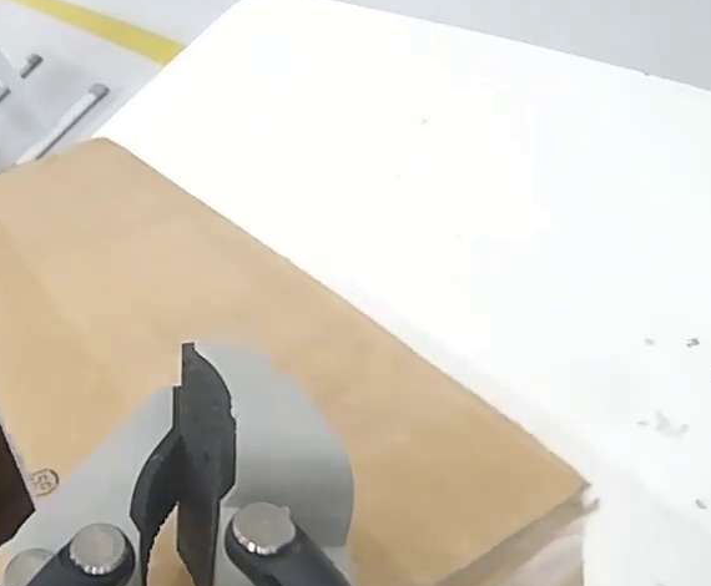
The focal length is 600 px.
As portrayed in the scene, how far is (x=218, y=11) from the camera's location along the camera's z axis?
2.082m

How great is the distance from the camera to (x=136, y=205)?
0.264 m

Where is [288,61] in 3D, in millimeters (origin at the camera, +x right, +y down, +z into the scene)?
(-69, -222, 622)

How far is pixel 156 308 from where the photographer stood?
0.672 ft

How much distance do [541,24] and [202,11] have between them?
3.827 feet

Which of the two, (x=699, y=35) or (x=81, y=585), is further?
(x=699, y=35)

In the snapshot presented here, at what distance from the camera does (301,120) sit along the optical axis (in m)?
0.558

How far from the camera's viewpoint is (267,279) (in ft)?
0.708

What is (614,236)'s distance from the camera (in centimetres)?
38.7

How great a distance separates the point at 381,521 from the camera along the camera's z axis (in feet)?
0.462

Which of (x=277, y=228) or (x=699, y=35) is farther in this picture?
(x=699, y=35)

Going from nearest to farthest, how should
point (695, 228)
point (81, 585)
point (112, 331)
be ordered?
point (81, 585) < point (112, 331) < point (695, 228)

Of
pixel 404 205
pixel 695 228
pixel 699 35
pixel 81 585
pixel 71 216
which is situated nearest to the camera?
pixel 81 585

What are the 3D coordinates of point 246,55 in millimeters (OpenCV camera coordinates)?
(-117, -247, 661)

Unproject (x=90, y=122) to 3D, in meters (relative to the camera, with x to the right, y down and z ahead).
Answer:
(-0.892, -0.585, 1.984)

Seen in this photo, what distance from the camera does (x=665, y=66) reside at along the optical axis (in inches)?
51.55

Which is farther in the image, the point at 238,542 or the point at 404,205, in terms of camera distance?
the point at 404,205

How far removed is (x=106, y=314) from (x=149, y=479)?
124mm

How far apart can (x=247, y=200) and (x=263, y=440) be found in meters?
0.444

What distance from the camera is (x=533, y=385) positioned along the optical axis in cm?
34.5

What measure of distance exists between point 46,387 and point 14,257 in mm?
88

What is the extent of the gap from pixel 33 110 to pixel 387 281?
2271 mm

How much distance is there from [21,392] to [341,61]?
489 millimetres
